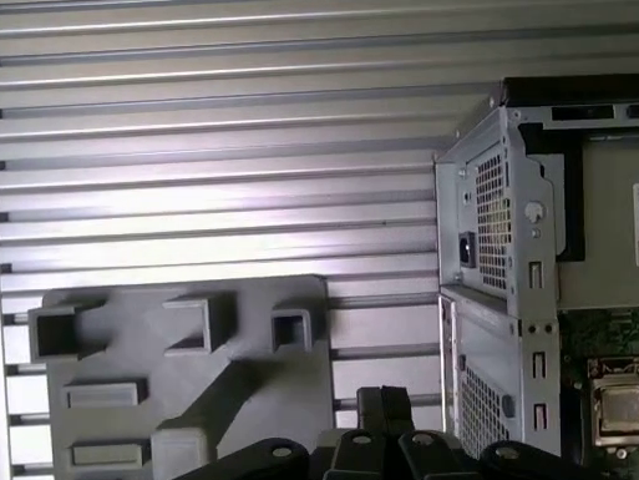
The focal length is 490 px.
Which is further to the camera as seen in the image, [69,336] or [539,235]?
[69,336]

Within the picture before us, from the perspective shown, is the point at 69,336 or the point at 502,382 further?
the point at 69,336

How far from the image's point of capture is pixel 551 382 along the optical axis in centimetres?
20.1

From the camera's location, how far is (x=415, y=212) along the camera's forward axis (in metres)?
0.373

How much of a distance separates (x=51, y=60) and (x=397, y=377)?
361 millimetres

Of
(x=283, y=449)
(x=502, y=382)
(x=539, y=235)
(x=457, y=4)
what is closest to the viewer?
(x=283, y=449)

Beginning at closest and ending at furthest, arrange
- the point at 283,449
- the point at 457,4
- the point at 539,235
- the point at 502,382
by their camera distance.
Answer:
the point at 283,449
the point at 539,235
the point at 502,382
the point at 457,4

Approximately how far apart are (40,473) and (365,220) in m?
0.323

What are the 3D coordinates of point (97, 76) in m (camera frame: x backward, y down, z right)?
(-0.387, -0.125, -0.170)

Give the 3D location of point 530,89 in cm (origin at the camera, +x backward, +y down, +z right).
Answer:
(-20.5, -6.4, 8.9)

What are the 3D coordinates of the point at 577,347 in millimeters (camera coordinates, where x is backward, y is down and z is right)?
(-354, 80, 192)

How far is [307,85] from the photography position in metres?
0.377

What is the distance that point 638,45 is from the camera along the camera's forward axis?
36.2cm

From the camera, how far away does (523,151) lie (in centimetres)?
20.4

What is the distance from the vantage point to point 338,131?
1.233ft

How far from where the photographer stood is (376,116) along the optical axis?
374 millimetres

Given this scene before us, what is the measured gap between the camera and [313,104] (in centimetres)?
37.7

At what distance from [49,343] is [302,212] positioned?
0.205m

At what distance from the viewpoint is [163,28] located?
1.259 feet

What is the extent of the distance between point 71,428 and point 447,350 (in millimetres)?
291

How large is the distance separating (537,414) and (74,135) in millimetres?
372

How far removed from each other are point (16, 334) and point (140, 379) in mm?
107
